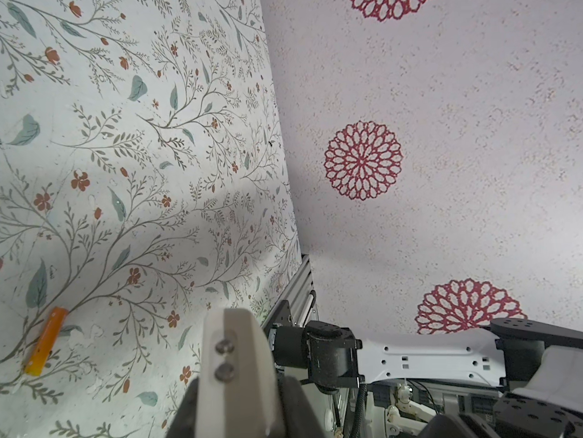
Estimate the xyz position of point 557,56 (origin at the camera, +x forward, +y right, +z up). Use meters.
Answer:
(0.620, 0.457, 0.265)

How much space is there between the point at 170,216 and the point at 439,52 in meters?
0.62

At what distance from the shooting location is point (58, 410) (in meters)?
0.20

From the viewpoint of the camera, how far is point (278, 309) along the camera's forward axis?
59.6cm

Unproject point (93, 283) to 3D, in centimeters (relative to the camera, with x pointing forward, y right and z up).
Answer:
(23.8, -16.7, -5.1)

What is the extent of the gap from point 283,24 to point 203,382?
2.648 ft

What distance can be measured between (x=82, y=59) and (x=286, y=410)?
30.3 centimetres

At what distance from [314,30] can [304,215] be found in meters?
0.41

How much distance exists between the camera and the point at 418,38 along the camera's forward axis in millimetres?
670

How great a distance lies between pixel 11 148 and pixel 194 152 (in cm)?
21.8

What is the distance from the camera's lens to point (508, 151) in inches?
26.47

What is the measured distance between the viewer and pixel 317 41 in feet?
2.36

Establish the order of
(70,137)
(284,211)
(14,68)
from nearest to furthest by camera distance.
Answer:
(14,68)
(70,137)
(284,211)

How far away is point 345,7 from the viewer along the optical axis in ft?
2.27

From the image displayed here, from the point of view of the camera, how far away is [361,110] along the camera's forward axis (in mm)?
729

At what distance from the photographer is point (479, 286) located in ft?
2.44

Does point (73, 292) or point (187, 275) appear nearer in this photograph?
point (73, 292)

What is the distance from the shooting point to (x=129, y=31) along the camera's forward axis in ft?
0.98

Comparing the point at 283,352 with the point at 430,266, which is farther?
the point at 430,266

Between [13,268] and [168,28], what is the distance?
311mm

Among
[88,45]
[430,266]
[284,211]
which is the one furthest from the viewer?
[430,266]

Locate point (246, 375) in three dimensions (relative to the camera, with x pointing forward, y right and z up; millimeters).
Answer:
(73, -11, -35)

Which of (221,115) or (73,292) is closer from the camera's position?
(73,292)
